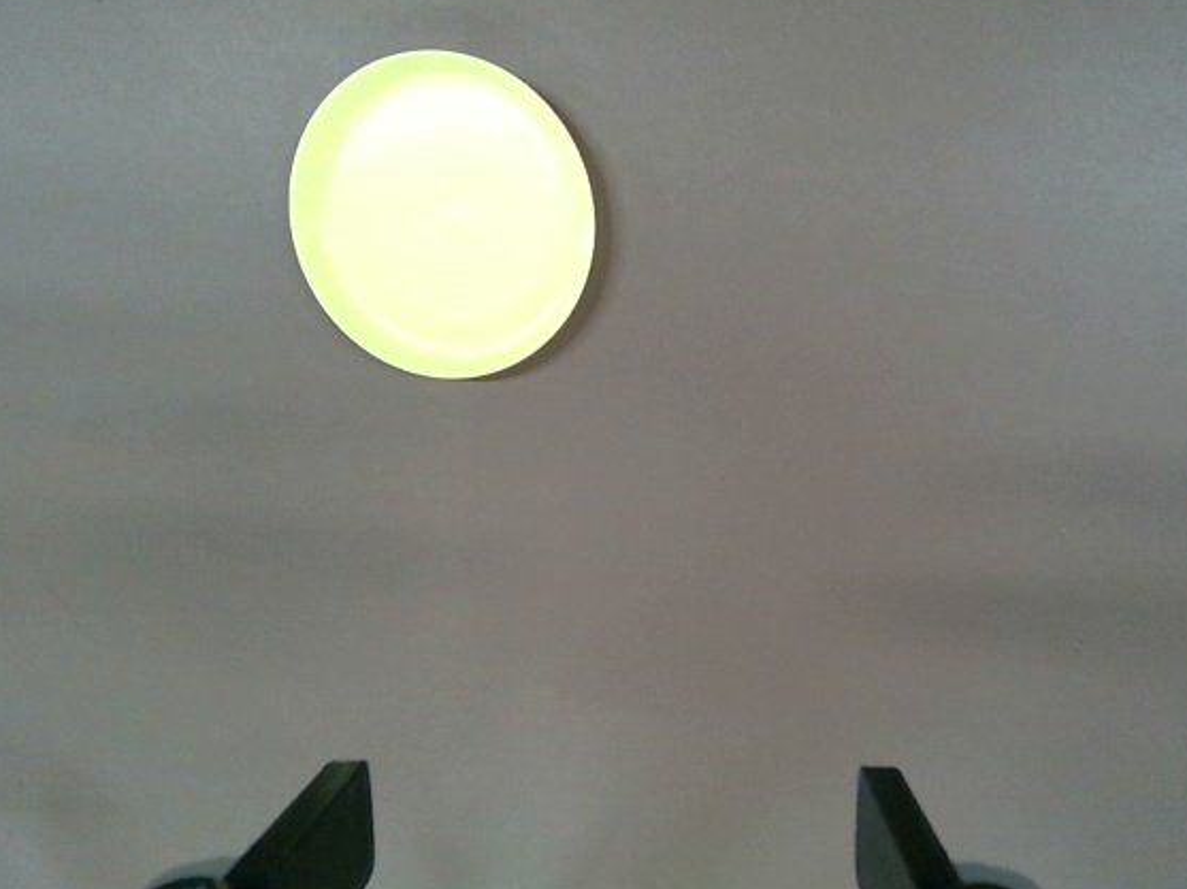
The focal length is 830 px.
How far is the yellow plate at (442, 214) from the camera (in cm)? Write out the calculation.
True size: about 18.7 cm
Opposite edges: (442, 52), (442, 378)
Size in the image = 378 - 52 = 326 px
Distance = focal length * true size / size in the image = 830 * 18.7 / 326 = 47.6 cm
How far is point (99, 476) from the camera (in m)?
0.567
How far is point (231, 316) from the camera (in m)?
0.528
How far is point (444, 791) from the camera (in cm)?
61.7
